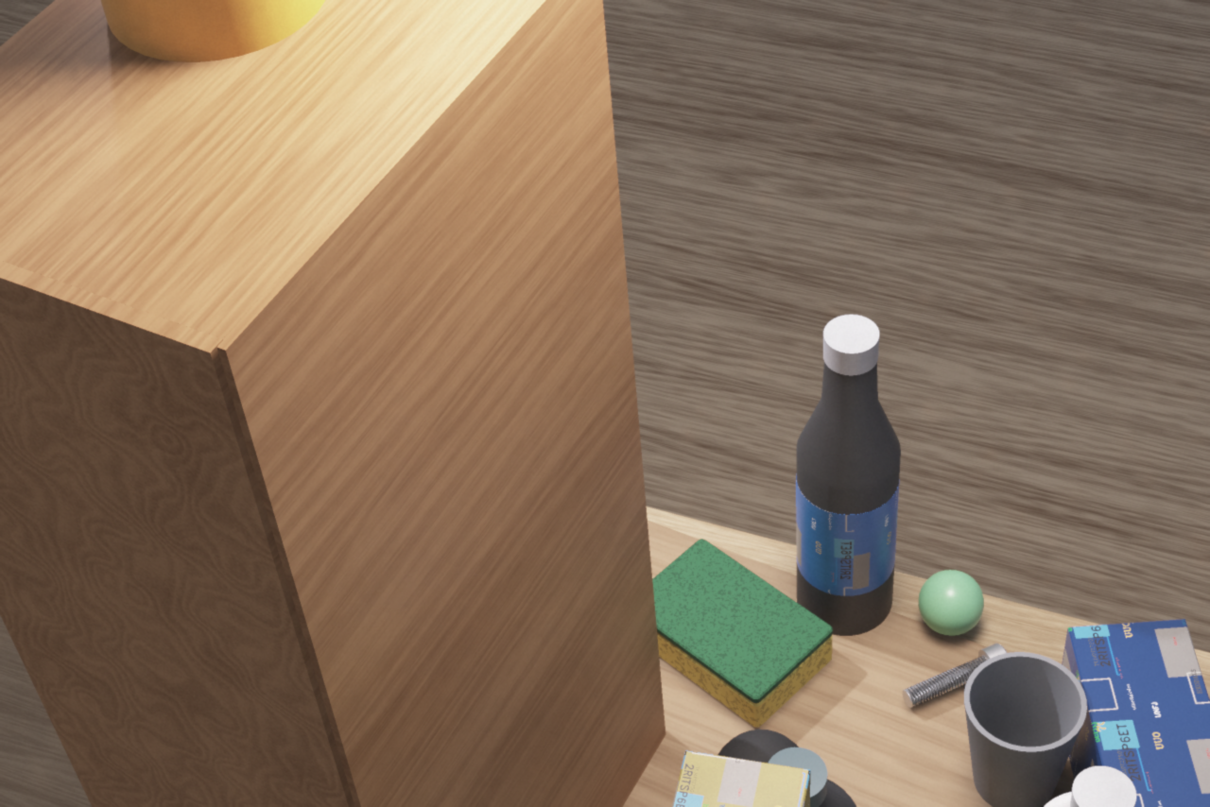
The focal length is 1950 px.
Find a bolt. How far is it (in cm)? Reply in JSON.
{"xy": [948, 678], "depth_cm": 116.2}
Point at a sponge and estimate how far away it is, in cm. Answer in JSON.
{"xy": [736, 632], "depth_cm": 117.5}
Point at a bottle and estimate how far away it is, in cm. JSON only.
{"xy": [847, 488], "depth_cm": 110.7}
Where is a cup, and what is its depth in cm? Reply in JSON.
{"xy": [1021, 717], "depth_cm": 112.2}
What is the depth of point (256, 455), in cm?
66.0
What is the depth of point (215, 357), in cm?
62.7
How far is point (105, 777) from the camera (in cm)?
93.2
